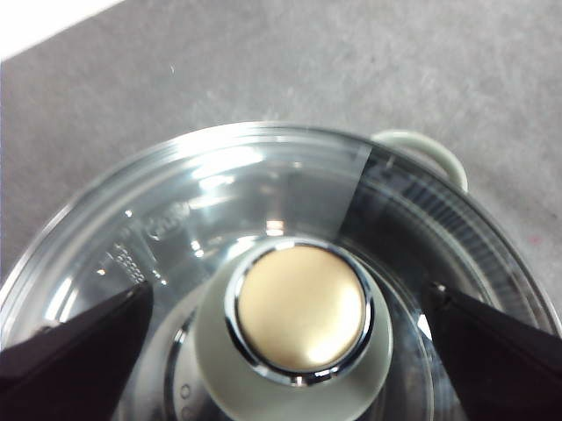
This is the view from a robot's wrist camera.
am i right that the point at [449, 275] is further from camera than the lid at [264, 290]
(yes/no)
Yes
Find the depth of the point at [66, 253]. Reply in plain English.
The distance from the camera to the point at [66, 253] is 18.3 cm.
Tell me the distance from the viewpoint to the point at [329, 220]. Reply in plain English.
The camera depth at the point at [329, 220] is 25.2 cm.
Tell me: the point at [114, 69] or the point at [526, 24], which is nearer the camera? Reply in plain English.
Of the point at [114, 69] and the point at [526, 24], the shallower in depth is the point at [114, 69].
